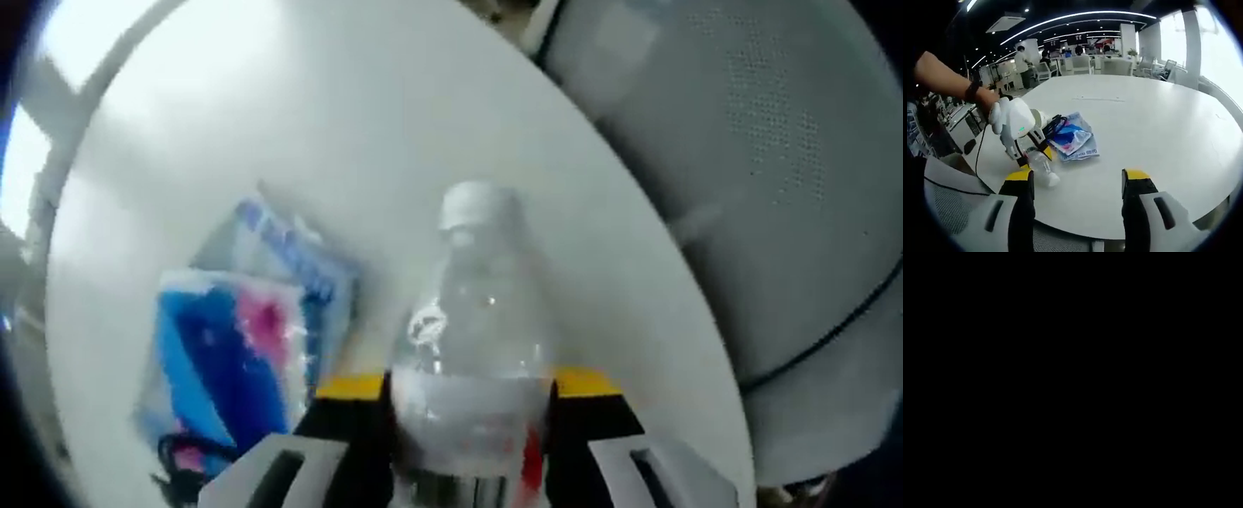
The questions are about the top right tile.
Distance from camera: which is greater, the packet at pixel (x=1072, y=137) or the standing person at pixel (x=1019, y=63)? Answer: standing person
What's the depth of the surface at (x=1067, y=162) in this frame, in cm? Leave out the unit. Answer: 29.2
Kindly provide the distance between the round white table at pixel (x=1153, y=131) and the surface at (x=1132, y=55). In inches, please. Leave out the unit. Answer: 134.8
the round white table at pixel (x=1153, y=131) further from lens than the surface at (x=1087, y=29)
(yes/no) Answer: no
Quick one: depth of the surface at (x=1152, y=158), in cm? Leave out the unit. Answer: 25.3
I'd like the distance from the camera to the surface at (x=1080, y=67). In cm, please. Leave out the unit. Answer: 240.8
